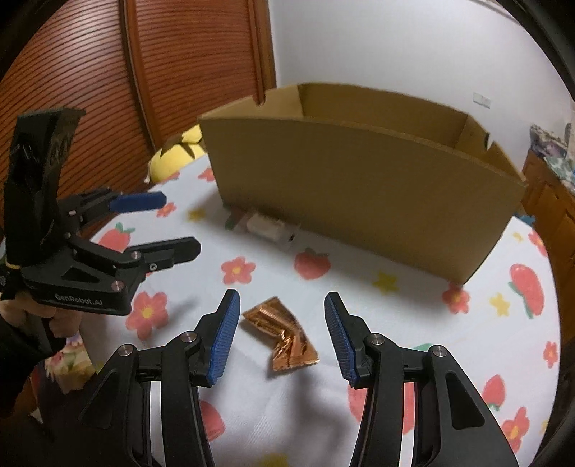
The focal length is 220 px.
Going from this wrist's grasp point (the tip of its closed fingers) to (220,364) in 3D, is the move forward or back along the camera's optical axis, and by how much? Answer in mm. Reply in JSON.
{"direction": "back", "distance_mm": 52}

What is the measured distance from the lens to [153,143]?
0.697 metres

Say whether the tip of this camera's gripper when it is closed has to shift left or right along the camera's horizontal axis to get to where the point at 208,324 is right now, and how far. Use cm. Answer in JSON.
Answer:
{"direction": "left", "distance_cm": 3.4}

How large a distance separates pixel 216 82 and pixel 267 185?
936 millimetres

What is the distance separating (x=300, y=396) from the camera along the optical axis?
0.124 m

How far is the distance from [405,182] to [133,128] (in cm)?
89.2

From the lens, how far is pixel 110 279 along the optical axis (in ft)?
0.293

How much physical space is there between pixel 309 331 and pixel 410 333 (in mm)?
84

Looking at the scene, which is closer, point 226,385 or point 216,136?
point 226,385

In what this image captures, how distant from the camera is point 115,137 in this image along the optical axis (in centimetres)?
57.5

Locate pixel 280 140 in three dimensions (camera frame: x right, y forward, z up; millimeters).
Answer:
(-1, 169, 79)

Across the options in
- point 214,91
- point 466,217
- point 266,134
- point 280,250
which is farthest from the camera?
point 214,91

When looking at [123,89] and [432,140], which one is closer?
[432,140]

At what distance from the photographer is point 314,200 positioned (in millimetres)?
197

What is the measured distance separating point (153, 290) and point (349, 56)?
2091 mm

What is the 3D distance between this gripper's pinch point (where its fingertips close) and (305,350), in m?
0.045

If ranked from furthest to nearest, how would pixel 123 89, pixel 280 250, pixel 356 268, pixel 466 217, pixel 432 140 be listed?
pixel 123 89 > pixel 432 140 > pixel 280 250 > pixel 356 268 > pixel 466 217

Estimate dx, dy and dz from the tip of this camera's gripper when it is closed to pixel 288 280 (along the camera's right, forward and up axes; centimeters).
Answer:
(0.5, 6.7, -0.2)

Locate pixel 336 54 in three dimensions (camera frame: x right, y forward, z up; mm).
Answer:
(478, 1388, 1589)

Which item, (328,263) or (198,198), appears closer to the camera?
(328,263)

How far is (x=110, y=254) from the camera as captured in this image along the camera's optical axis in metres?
0.102

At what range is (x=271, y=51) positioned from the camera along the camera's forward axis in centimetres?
157.0

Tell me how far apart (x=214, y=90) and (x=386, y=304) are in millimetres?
1063

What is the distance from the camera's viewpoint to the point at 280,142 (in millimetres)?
169

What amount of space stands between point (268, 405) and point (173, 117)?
94.7 cm

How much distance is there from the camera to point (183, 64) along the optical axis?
628mm

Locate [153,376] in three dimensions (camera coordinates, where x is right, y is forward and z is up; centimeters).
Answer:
(-5.0, 6.3, -5.4)
